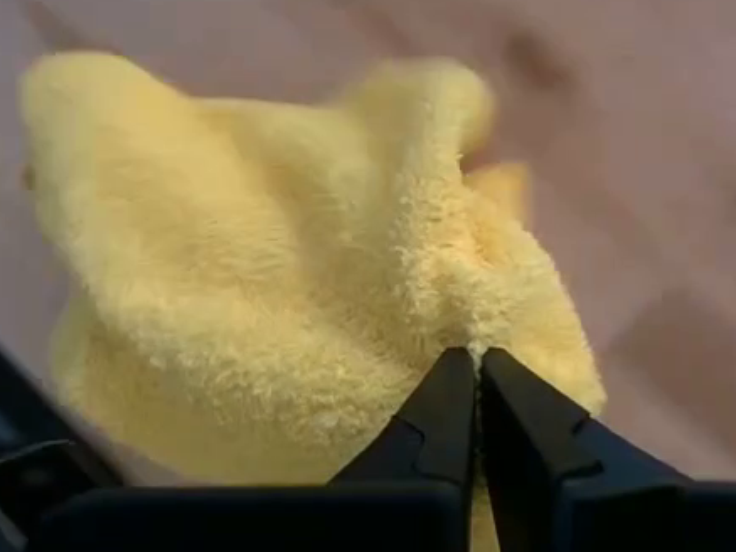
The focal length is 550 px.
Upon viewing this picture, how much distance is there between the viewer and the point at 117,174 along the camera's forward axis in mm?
165

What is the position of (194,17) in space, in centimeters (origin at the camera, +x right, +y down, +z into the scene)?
(-7.6, -11.4, 25.0)

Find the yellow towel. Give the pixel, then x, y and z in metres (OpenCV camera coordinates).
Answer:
(469, 318), at (0.022, 0.009, 0.114)

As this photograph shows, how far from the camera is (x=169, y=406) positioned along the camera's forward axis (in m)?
0.144

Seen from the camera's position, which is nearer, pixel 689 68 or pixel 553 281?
pixel 553 281

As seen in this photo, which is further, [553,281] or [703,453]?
[703,453]

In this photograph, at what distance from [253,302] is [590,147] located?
150 millimetres

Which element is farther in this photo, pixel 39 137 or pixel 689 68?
pixel 689 68

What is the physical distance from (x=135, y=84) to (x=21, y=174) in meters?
0.113

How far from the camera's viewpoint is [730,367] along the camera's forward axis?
19.9 cm

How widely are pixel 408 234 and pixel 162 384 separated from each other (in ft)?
0.236

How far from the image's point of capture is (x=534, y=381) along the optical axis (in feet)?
0.281

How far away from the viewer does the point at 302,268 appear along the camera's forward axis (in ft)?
0.478

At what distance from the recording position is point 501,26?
223mm

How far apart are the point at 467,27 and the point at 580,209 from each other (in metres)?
0.090

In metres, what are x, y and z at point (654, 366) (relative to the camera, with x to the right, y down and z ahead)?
(0.114, 0.036, 0.205)

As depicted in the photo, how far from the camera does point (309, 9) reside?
240 mm

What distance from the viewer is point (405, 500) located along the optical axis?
0.035m
